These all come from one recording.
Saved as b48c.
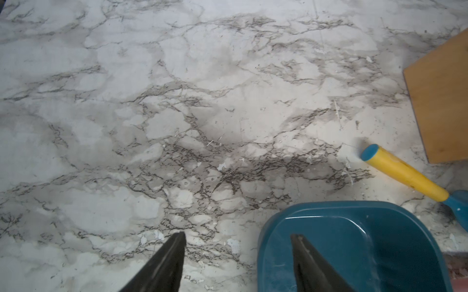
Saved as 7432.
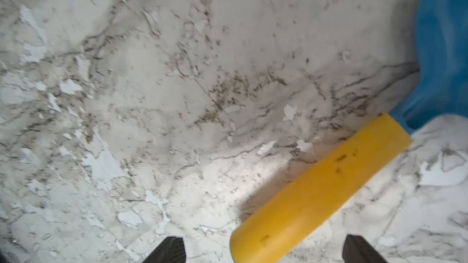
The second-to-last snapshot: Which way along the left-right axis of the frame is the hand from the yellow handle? Left
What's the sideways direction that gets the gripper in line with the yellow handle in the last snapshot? Right
